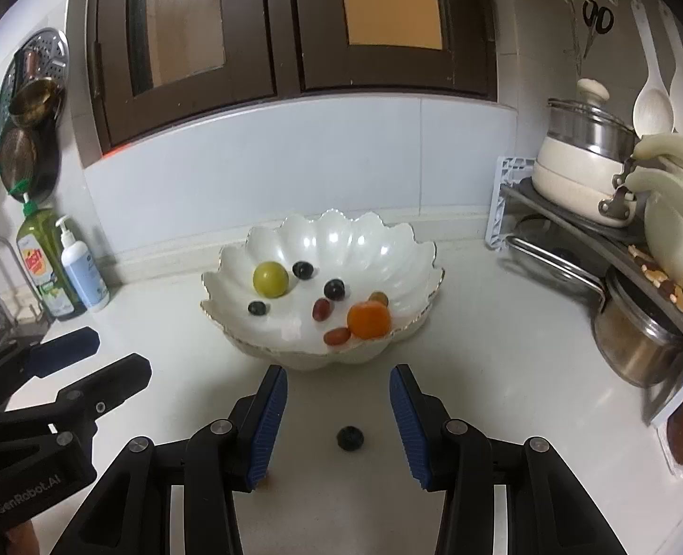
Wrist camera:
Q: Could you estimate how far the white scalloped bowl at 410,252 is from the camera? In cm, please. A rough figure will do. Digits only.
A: 37
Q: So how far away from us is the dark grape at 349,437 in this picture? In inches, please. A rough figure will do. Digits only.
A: 8
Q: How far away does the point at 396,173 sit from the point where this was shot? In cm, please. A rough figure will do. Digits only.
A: 44
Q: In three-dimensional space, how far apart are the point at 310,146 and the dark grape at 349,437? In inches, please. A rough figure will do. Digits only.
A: 15
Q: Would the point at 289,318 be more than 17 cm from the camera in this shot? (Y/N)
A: Y
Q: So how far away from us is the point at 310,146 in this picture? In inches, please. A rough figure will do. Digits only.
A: 16
